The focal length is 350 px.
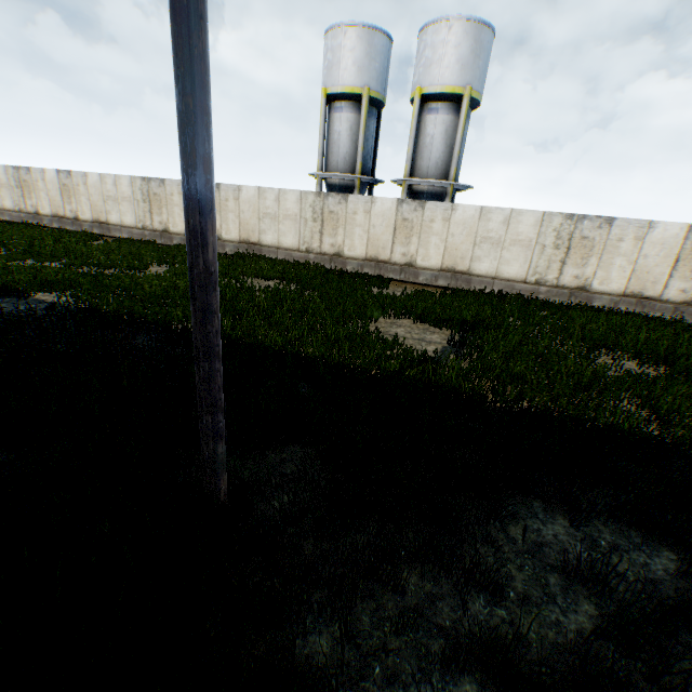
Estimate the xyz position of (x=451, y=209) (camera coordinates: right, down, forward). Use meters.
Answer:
(4.65, -6.03, 15.26)

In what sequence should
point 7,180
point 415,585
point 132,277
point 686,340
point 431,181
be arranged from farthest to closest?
point 7,180
point 431,181
point 132,277
point 686,340
point 415,585

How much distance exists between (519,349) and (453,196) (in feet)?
59.4

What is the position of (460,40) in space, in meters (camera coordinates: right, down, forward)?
(5.88, -15.74, 17.83)

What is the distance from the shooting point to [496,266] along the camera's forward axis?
15.4 m

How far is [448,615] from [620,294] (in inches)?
628

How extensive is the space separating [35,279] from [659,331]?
19.3 meters

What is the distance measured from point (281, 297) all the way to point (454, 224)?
900 cm

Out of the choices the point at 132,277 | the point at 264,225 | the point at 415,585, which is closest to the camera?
the point at 415,585

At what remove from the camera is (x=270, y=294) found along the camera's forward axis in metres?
11.6

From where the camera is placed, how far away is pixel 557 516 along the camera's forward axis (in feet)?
13.2

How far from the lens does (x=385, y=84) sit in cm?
2105

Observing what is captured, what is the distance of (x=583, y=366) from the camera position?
739cm

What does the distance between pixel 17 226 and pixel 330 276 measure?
19.9 m

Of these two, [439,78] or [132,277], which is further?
[439,78]

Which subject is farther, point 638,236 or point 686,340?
point 638,236

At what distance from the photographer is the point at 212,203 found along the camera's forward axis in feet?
8.03

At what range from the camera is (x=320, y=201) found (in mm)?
17047

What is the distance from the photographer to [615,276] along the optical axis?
1405 cm

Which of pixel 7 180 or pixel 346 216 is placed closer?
pixel 346 216

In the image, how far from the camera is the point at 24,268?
11.1 m

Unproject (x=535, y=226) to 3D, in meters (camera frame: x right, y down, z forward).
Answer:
(7.91, -4.98, 14.42)

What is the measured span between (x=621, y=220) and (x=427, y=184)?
10101 millimetres
